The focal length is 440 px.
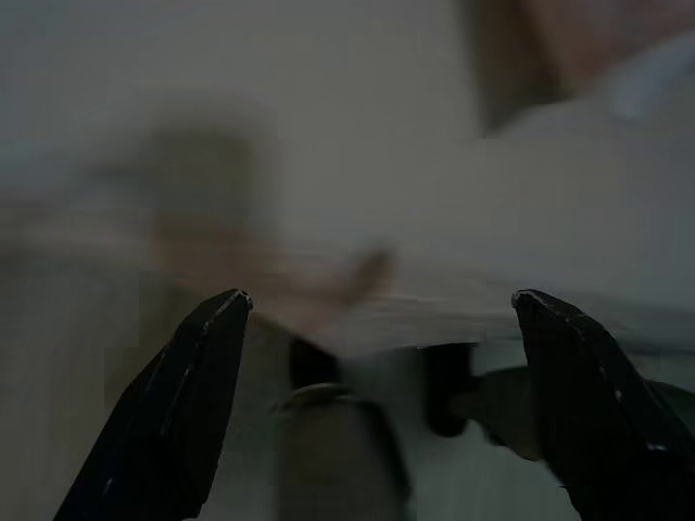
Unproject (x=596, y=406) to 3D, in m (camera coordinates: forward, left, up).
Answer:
(0.075, -0.042, -0.025)

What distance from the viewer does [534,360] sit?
10.1 cm

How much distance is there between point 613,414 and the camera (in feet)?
0.232

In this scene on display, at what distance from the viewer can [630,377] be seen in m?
0.073

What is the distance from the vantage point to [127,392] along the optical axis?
0.076 meters

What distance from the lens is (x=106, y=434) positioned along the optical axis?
0.067 metres

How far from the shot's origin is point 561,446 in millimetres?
84

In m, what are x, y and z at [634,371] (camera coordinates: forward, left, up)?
(0.074, -0.048, -0.019)

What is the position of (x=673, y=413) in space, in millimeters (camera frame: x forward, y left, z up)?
(68, -50, -24)

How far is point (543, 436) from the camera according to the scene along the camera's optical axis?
0.094 metres

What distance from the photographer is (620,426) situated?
6.9 cm

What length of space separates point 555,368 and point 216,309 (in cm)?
7.1

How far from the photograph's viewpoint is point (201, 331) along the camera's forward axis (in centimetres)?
8.4
